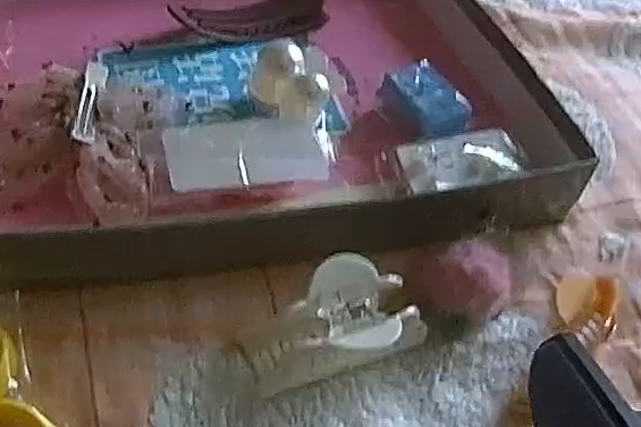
Q1. In a coordinate system for this image where y increases upward, would the pink fuzzy ball get a lower y value than the dark red hair clip at 260,9?
a) yes b) no
A1. a)

Q2. Which vertical edge of the frame is not the closest one to the pink fuzzy ball, left or right?
a) right b) left
A2. b)

Q3. Suppose the pink fuzzy ball gets packed so it sits right over the dark red hair clip at 260,9. In the photo, does the pink fuzzy ball move left or right?
a) left b) right
A3. a)

Q4. False or true: from the camera, it is false that the dark red hair clip at 260,9 is right of the orange clip at 588,301?
a) false b) true
A4. b)

Q5. In pixel coordinates with the origin at the top-left and y increasing downward, which has the smaller y value: the dark red hair clip at 260,9 or the pink fuzzy ball?
a) the pink fuzzy ball b) the dark red hair clip
A5. b)

Q6. Is it correct to say that the dark red hair clip at 260,9 sits nearer to the camera than the pink fuzzy ball?
a) no b) yes
A6. a)

